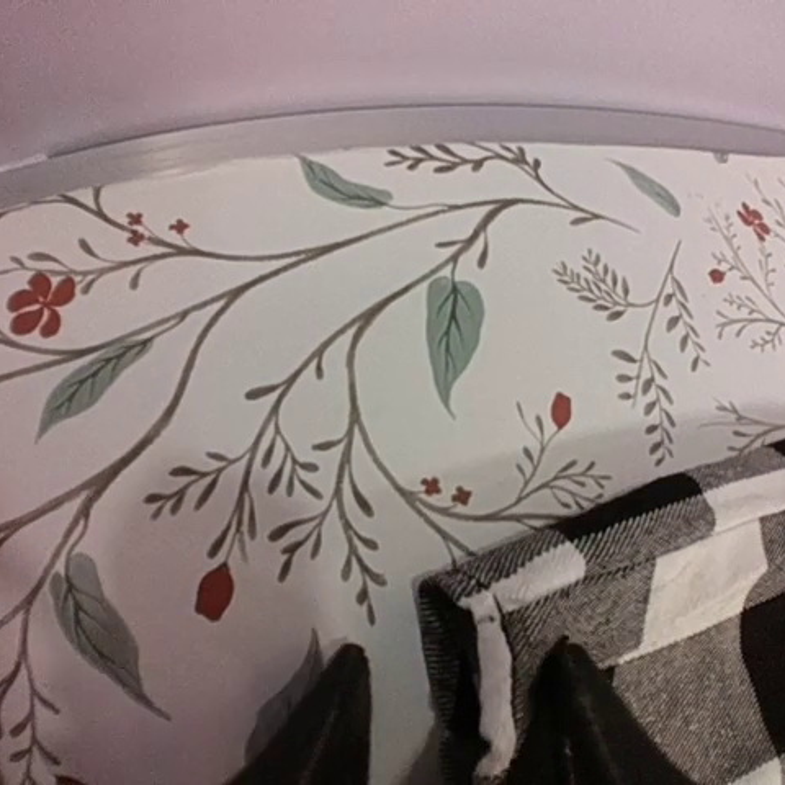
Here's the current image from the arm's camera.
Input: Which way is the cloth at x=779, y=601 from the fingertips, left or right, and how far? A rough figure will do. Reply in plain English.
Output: I'd say 3 inches to the right.
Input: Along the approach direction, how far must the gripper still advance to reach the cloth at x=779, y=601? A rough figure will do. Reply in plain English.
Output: Looks like 1 inch.
